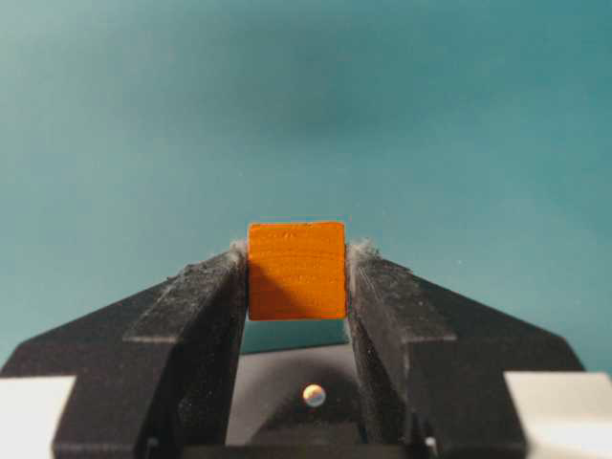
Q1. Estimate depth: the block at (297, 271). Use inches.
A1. The block at (297, 271) sits about 5.5 in away.

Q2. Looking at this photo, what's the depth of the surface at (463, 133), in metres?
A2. 0.334 m from the camera.

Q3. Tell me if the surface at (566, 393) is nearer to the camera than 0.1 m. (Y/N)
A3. Y

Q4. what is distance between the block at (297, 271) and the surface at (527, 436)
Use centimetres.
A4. They're about 7.1 cm apart.

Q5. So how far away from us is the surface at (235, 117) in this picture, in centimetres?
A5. It's about 33.5 cm away.

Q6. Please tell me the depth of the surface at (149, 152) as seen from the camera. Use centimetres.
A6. 33.4 cm or so.

